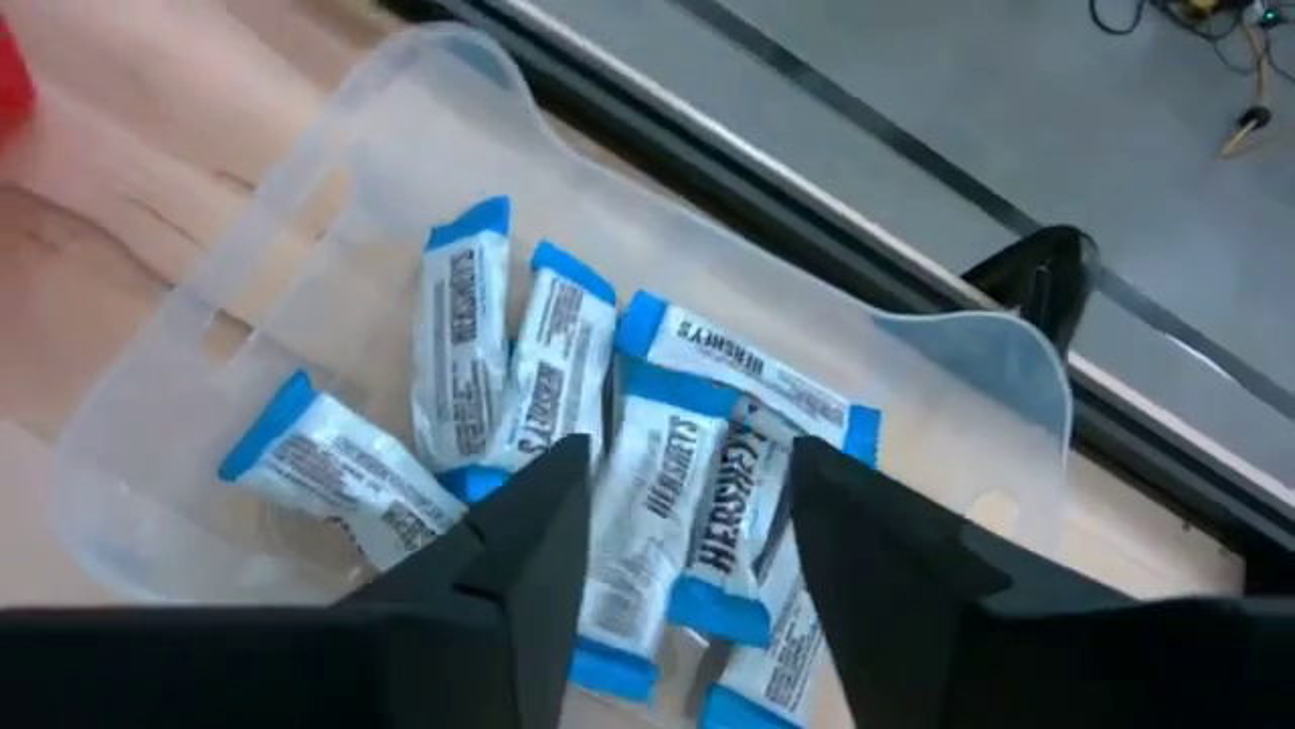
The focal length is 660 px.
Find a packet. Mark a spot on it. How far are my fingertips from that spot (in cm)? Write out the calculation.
Where the fingertips would meet: at (708, 472), depth ~ 10.9 cm
Packet: at (654, 476), depth ~ 19.0 cm
Forward = object depth - fingertip depth = 19.0 - 10.9 = 8.1 cm
Right of the fingertips ~ -0.7 cm
Down from the fingertips ~ 1.5 cm
Straight-line distance = sqrt(forward**2 + right**2 + down**2) = sqrt(8.1**2 + (-0.7)**2 + 1.5**2) = 8.3 cm
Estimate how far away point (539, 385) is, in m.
0.186
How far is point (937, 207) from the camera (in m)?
1.498
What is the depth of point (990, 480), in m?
0.246
